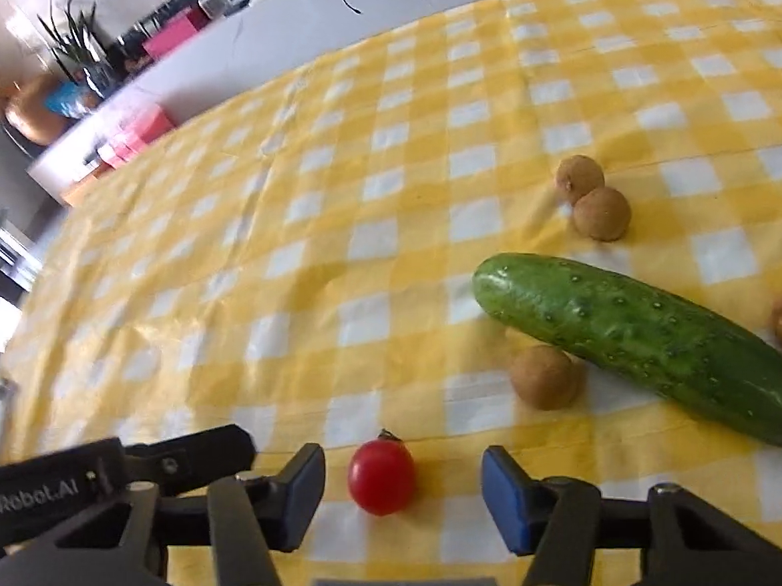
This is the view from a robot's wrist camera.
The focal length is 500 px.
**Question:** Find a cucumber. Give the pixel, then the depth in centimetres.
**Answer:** 645,348, 16.2 cm

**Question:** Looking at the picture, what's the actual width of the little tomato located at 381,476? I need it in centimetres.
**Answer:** 3.0 cm

